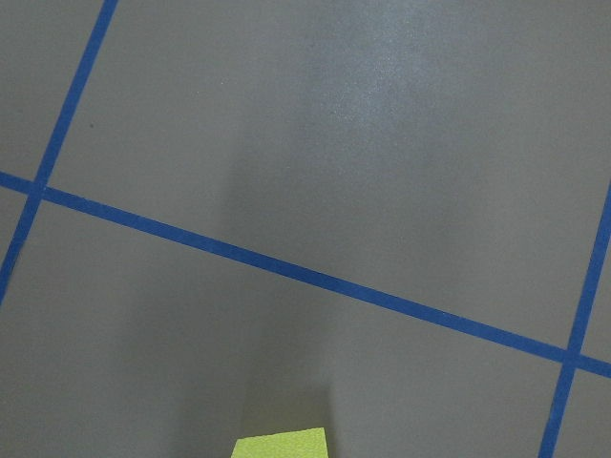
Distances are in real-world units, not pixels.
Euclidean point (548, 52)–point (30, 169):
39.3 cm.
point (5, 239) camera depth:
31.3 cm.
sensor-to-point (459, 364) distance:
31.0 cm.
